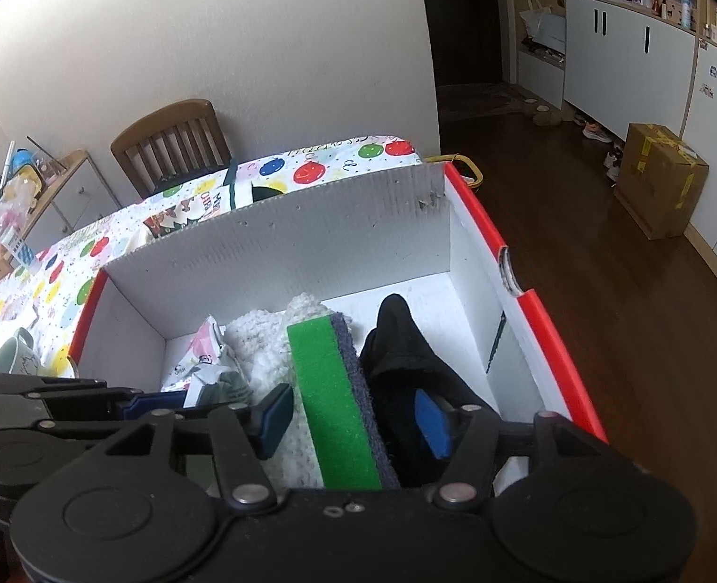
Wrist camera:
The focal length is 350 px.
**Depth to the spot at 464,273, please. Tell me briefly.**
Looks like 238mm.

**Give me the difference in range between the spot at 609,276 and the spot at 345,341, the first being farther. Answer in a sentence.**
The gap is 931mm.

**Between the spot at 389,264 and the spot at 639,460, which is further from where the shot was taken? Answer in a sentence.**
The spot at 639,460 is the farther one.

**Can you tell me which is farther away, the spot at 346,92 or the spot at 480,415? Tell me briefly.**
The spot at 346,92.

